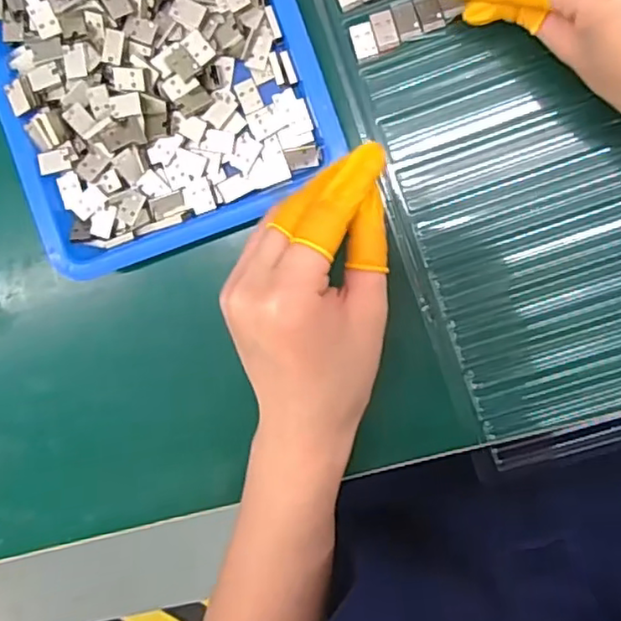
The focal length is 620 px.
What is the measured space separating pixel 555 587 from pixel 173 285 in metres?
0.241

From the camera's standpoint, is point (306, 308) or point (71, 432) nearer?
point (306, 308)

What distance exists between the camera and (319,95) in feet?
1.010

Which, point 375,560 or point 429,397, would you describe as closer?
point 375,560

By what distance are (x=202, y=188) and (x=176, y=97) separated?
51 millimetres

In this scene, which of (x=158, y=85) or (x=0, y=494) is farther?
(x=0, y=494)

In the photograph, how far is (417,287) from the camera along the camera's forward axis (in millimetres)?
339

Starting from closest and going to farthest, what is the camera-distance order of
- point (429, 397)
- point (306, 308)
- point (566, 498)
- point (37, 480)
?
1. point (306, 308)
2. point (566, 498)
3. point (429, 397)
4. point (37, 480)

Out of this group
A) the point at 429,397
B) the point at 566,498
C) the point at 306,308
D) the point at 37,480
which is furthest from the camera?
the point at 37,480

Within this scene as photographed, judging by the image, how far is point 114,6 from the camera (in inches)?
12.25

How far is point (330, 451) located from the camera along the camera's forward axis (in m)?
0.292

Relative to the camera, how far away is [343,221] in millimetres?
260

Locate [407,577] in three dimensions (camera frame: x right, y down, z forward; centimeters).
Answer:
(4.2, 11.3, 28.9)

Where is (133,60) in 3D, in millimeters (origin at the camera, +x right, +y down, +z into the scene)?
(-95, -135, 319)

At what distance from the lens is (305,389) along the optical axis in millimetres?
270

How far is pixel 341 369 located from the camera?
269 mm

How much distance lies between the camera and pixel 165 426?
37.9 cm

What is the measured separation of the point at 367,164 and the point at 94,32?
0.174 metres

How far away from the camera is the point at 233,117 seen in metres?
0.330

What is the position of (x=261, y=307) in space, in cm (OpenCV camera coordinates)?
(-2.0, -0.3, 25.1)

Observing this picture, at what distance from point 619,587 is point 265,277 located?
0.569 ft

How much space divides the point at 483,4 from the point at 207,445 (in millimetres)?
280

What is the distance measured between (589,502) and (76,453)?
278 millimetres
